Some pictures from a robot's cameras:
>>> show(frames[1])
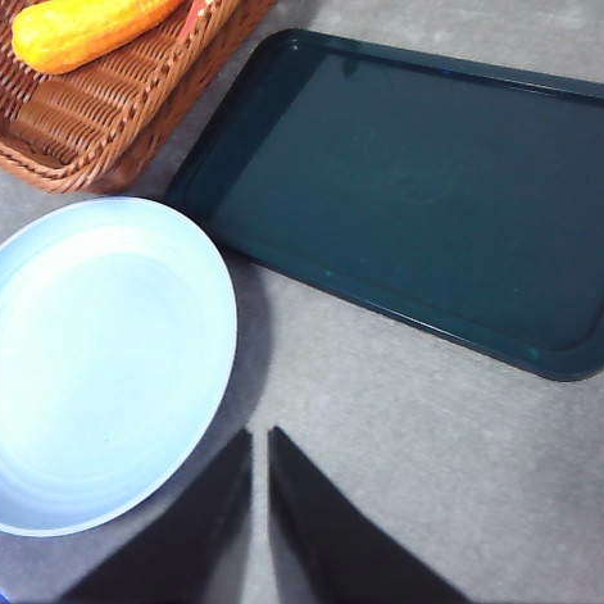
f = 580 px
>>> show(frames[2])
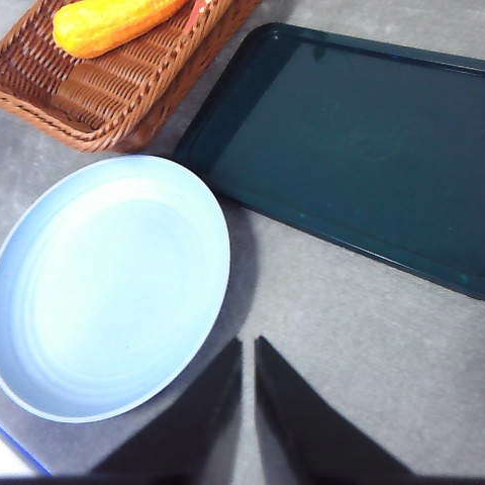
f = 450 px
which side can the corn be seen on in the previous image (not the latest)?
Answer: Left
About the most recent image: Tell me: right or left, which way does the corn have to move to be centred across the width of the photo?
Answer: Right
